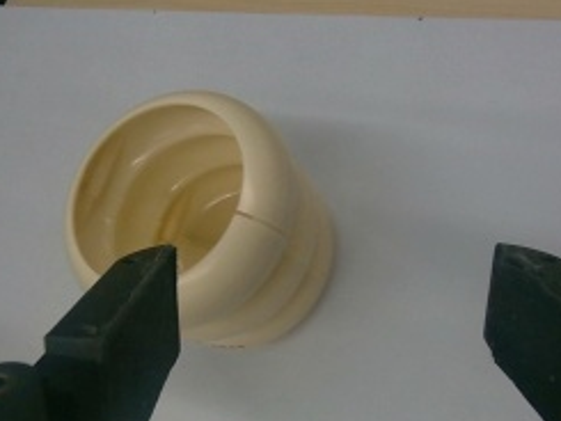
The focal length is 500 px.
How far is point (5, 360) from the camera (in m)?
0.33
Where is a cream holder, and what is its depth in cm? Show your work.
Position in the image: (191, 181)
Endpoints: (87, 155), (326, 277)
Size in pixels = √((326 - 87)² + (277 - 155)²) = 268 px
Actual size ≈ 12.3 cm
Distance from the camera = focal length · actual size / size in pixels = 500 · 12.3 / 268 = 22.9 cm
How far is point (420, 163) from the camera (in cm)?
27.0
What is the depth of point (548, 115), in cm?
25.5
